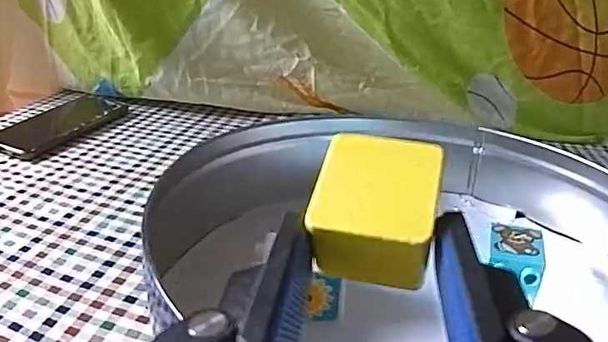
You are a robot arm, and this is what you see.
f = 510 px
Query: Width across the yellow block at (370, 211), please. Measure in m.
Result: roughly 0.029 m
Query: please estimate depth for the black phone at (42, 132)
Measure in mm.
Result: roughly 395 mm
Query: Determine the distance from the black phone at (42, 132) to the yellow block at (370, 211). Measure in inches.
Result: roughly 16.2 in
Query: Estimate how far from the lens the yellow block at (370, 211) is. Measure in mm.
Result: roughly 113 mm
